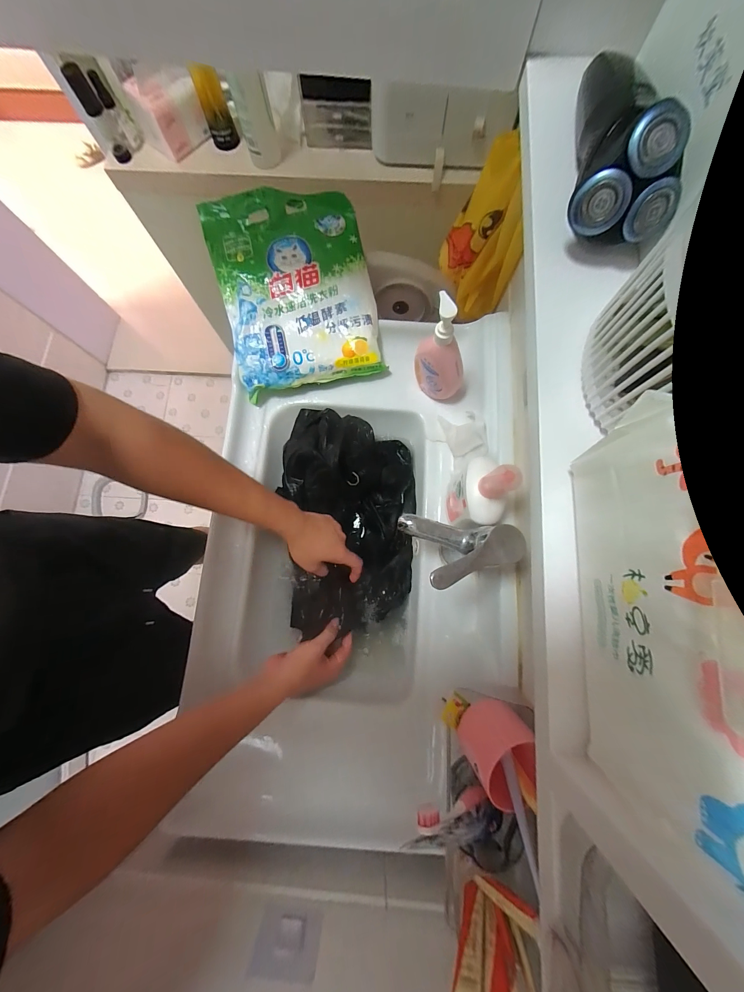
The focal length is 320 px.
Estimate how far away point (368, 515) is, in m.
0.504
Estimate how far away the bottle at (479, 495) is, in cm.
44.8
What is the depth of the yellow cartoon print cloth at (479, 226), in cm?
55.6
